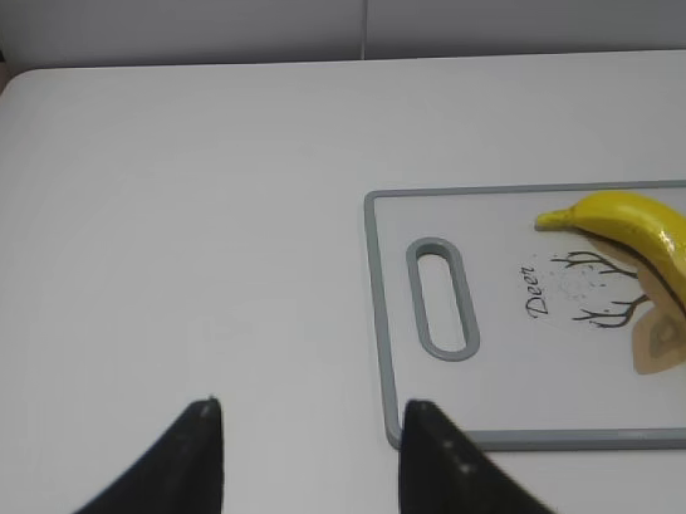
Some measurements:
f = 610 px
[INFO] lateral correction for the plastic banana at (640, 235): right
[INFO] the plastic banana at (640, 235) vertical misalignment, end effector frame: down 4.9 centimetres
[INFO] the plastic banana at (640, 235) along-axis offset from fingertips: 32.0 centimetres
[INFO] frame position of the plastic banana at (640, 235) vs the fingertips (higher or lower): higher
